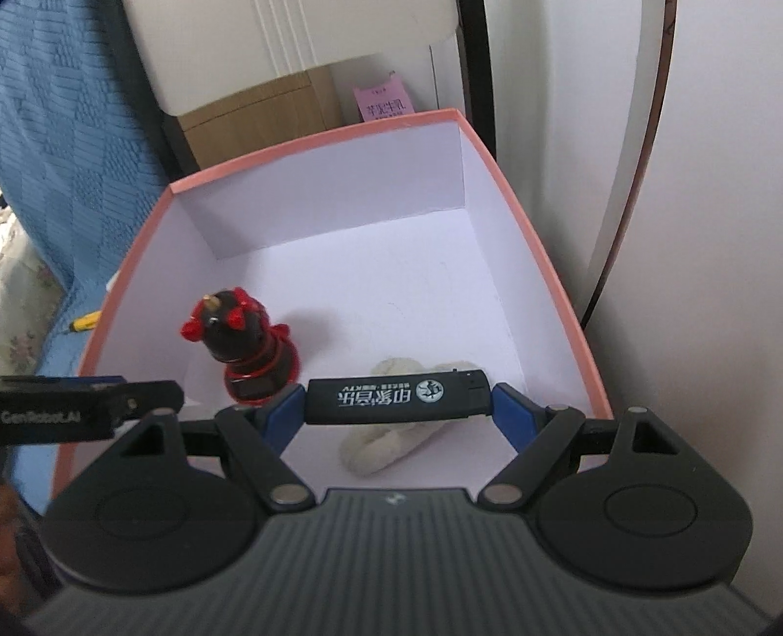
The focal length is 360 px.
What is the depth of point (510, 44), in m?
0.329
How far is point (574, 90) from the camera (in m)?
0.248
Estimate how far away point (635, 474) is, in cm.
5.4
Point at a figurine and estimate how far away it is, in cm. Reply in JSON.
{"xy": [250, 348], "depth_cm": 24.3}
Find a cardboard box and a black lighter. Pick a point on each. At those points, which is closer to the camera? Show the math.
Cardboard box: at (264, 118), depth ≈ 69.6 cm
Black lighter: at (397, 397), depth ≈ 12.4 cm
Depths: 12.4 < 69.6
Answer: black lighter
